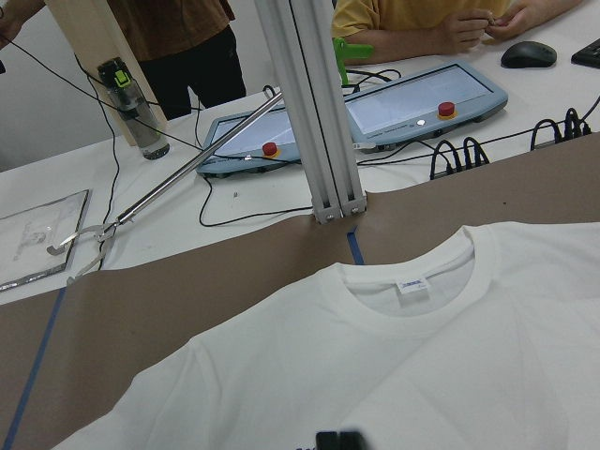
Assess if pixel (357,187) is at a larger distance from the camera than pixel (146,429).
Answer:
Yes.
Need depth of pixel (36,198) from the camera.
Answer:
1.041 m.
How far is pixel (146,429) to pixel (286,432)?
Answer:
0.140 m.
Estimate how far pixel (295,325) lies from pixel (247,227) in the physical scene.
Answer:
0.341 m.
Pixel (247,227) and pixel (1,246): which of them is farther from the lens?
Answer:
Pixel (1,246).
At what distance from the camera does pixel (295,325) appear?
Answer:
0.458 m.
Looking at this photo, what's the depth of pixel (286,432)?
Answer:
0.376 m.
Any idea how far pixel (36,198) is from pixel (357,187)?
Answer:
0.872 m.
